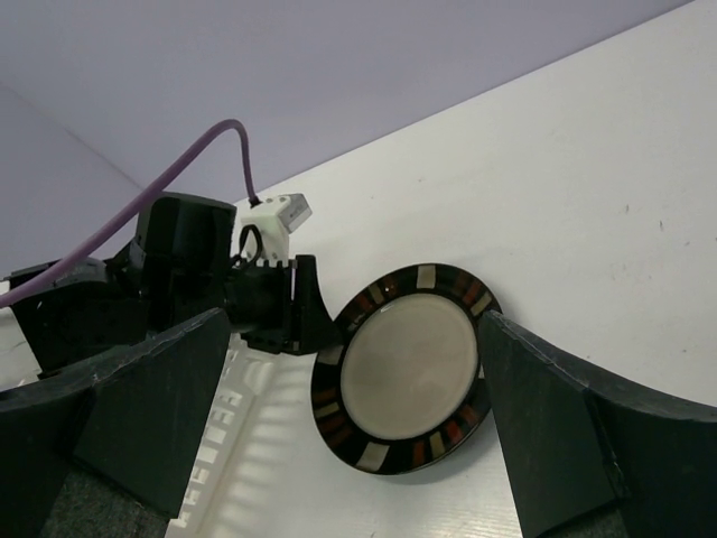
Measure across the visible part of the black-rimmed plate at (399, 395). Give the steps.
True span: about 21.9 cm
Edge pixels: (392, 473), (413, 265)
Span in the image = sqrt((413 - 392)^2 + (473 - 265)^2) = 209 px
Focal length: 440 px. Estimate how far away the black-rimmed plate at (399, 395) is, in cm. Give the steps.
Distance = focal length * true span / span in the image = 440 * 21.9 / 209 = 46.1 cm
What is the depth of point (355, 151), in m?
0.775
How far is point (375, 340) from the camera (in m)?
0.492
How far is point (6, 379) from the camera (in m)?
0.281
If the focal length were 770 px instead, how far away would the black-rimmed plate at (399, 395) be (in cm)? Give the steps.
Distance = focal length * true span / span in the image = 770 * 21.9 / 209 = 80.7 cm
